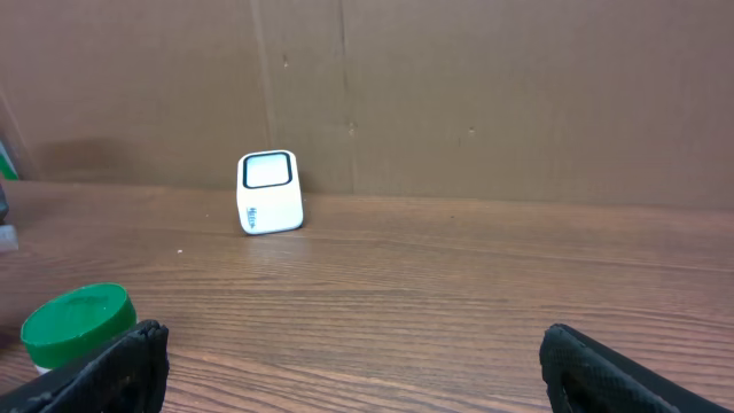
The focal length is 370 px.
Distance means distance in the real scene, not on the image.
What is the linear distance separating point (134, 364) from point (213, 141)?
669 millimetres

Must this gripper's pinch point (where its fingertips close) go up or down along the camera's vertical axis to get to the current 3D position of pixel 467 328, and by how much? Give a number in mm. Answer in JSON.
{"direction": "down", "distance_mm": 82}

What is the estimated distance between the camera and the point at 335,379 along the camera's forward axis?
1.004 feet

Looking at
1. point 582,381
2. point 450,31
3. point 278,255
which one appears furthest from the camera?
point 450,31

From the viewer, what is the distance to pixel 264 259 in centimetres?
47.8

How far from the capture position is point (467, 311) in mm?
371

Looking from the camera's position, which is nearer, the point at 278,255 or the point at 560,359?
the point at 560,359

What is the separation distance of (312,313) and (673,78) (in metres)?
0.545

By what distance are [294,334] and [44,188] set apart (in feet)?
2.490

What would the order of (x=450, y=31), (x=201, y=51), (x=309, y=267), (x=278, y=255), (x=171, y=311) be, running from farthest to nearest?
(x=201, y=51) → (x=450, y=31) → (x=278, y=255) → (x=309, y=267) → (x=171, y=311)

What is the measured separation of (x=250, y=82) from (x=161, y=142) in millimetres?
244

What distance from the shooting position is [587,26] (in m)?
0.479

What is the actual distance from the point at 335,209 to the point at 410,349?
0.313m

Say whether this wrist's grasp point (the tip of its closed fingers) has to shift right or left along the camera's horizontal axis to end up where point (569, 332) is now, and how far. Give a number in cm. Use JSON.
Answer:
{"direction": "right", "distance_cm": 4.7}

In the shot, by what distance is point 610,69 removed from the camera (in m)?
0.494

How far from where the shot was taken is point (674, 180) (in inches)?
21.05

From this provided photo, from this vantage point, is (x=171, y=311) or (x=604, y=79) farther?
(x=604, y=79)

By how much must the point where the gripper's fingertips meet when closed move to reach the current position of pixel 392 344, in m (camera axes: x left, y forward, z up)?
(-0.027, 0.242, -0.092)

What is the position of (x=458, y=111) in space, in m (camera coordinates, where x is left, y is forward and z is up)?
(-0.144, 0.565, 0.141)

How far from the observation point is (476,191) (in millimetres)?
611

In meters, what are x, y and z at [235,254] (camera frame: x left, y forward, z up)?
(0.170, 0.494, -0.065)

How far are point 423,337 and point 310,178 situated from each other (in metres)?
0.403

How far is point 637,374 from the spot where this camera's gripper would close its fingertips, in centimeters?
5.7

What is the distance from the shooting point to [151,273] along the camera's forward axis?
464 mm

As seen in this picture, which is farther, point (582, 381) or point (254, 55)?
point (254, 55)

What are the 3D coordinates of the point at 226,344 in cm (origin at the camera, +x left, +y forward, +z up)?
(12.9, 34.8, -13.1)

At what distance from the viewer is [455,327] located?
0.352 meters
